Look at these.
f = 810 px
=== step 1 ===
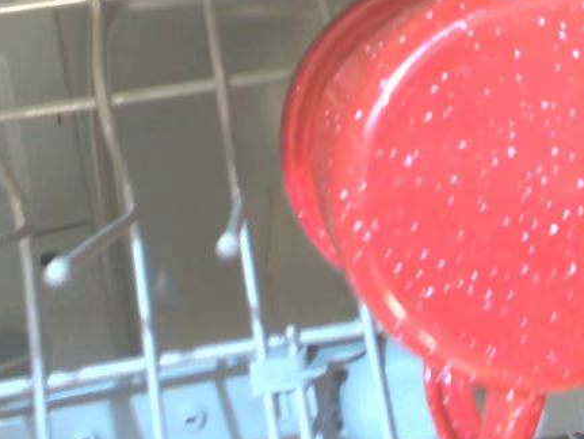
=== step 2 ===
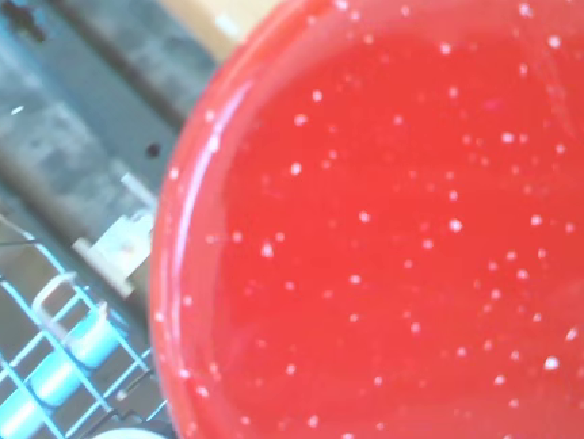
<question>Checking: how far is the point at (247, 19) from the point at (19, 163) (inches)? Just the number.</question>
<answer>4.7</answer>
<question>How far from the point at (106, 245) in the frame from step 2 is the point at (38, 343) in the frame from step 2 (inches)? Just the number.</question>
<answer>9.8</answer>
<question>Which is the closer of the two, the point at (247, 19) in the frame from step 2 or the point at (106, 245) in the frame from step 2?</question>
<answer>point at (247, 19) in the frame from step 2</answer>
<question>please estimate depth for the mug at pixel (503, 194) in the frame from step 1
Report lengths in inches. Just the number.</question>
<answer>6.0</answer>
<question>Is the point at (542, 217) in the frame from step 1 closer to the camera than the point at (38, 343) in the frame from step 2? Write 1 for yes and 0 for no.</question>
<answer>1</answer>
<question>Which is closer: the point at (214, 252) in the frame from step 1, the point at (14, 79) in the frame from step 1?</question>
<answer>point at (14, 79) in the frame from step 1</answer>
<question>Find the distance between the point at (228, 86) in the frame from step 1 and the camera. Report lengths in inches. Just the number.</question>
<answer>8.7</answer>
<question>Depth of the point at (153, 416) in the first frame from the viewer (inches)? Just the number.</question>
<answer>9.2</answer>
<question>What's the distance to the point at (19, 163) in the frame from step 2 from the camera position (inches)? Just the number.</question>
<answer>11.5</answer>
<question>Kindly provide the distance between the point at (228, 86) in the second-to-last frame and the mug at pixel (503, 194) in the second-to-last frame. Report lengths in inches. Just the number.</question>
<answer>3.7</answer>
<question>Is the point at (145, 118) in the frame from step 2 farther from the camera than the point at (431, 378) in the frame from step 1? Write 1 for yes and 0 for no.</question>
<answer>1</answer>
